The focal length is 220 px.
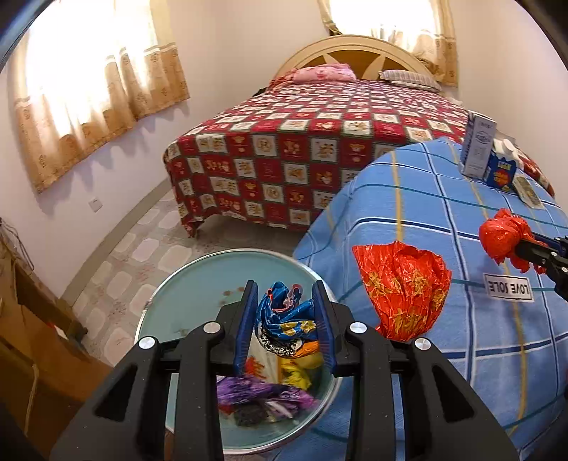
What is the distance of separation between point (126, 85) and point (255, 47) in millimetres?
1693

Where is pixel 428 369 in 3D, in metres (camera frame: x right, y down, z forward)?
(0.046, 0.044, 0.048)

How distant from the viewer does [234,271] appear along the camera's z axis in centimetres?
27.4

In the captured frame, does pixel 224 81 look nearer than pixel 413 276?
No

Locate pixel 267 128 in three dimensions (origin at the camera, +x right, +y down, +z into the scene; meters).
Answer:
(-0.053, -0.336, 0.645)

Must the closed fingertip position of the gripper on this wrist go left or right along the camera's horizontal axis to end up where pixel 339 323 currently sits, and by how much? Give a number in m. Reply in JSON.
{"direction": "right", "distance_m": 0.022}

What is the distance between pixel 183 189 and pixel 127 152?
864 mm

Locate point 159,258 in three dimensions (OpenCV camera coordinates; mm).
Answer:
(-725, 146, 1128)

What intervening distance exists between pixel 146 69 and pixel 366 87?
175.0 cm

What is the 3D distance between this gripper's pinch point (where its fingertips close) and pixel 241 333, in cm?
5.7

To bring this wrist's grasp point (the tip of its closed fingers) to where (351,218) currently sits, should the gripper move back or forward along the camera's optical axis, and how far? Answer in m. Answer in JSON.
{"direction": "forward", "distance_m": 0.141}

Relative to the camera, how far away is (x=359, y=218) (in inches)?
9.99

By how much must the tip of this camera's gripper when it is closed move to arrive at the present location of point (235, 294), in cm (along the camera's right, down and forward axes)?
(-7.0, 5.3, 17.1)

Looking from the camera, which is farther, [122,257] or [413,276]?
[122,257]

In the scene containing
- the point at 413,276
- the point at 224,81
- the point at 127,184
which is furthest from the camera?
the point at 224,81

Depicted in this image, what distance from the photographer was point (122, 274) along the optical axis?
106.3 cm

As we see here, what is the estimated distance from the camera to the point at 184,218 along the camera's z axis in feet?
3.466

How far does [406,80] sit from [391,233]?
2155 millimetres

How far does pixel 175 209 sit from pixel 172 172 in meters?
0.649

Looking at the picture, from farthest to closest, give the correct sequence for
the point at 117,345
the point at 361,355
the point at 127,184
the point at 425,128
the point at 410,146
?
the point at 127,184, the point at 117,345, the point at 425,128, the point at 410,146, the point at 361,355

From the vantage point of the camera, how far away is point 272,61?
2006mm

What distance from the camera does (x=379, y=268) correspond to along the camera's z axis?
4.73 inches

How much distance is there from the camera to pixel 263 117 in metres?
0.743

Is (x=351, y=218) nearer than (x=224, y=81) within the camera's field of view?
Yes

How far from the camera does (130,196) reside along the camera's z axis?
1372 mm

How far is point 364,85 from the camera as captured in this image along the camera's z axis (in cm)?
144.2

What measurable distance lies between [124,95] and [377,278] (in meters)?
1.754
